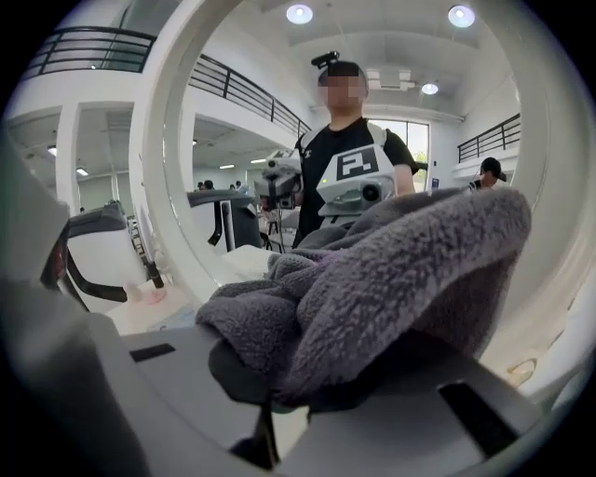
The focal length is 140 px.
Let me know the depth of the spot at x=293, y=116. Report lengths in mm. Answer in a sentence.
Answer: The picture puts the spot at x=293, y=116 at a depth of 3695 millimetres.
What's the as-the-crow-flies distance from the spot at x=358, y=205 to the spot at x=281, y=121 in mm? Answer in a sentence.
Answer: The distance from the spot at x=358, y=205 to the spot at x=281, y=121 is 4635 millimetres.
Can you tell how far the spot at x=281, y=121 is from the camera in mm? Answer in a sentence.
Answer: The picture puts the spot at x=281, y=121 at a depth of 3358 millimetres.
From the camera, how far is the spot at x=306, y=143 in mm? Answer in a sentence.
Answer: Seen from the camera, the spot at x=306, y=143 lies at a depth of 507 millimetres.
Estimate how far from the lens the spot at x=349, y=138 is. Report lengths in mm. Answer in a sentence.
Answer: The camera's distance to the spot at x=349, y=138 comes out to 413 millimetres.
From where the camera sits, does the spot at x=208, y=210 lie nearer than the spot at x=401, y=146? True or false?
Answer: False.
